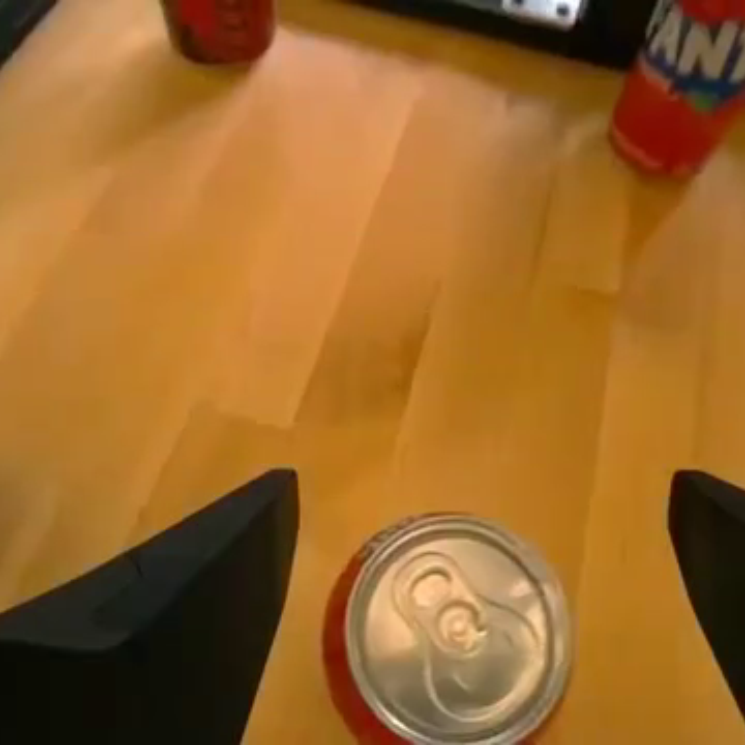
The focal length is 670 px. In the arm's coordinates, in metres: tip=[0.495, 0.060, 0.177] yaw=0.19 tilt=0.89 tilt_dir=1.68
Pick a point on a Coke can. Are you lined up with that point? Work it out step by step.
Coke can: pixel (448, 619)
Where the gripper would land if lowered vertically: (437, 585)
Gap right in the image ≈ 0.002 m
Gap up in the image ≈ -0.009 m
Image right, in the arm's axes = (cos(yaw), sin(yaw)) = (cos(0.19), sin(0.19)) = (0.982, 0.189)
Image up, in the arm's axes = (-sin(yaw), cos(yaw)) = (-0.189, 0.982)
Move = gap right × image right + gap up × image up = 0.002 × (0.982, 0.189) + (-0.009) × (-0.189, 0.982) = (0.004, -0.008) m
Target = tip + move = (0.495, 0.060) + (0.004, -0.008) = (0.499, 0.052) m
Length of the move = √(0.004² + (-0.008)²) = 0.009 m
Lined up (within 0.02 m)? 0.009 < 0.02, so yes
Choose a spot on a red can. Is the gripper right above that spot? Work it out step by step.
Red can: pixel (714, 40)
Where the gripper would land if lowered vertically: (437, 585)
Gap right in the image ≈ 0.140 m
Gap up in the image ≈ 0.267 m
Image right, in the arm's axes = (cos(yaw), sin(yaw)) = (cos(0.19), sin(0.19)) = (0.982, 0.189)
Image up, in the arm's axes = (-sin(yaw), cos(yaw)) = (-0.189, 0.982)
Move = gap right × image right + gap up × image up = 0.140 × (0.982, 0.189) + 0.267 × (-0.189, 0.982) = (0.087, 0.289) m
Target = tip + move = (0.495, 0.060) + (0.087, 0.289) = (0.582, 0.349) m
Length of the move = √(0.087² + 0.289²) = 0.302 m
Lined up (within 0.02 m)? 0.302 ≥ 0.02, so no
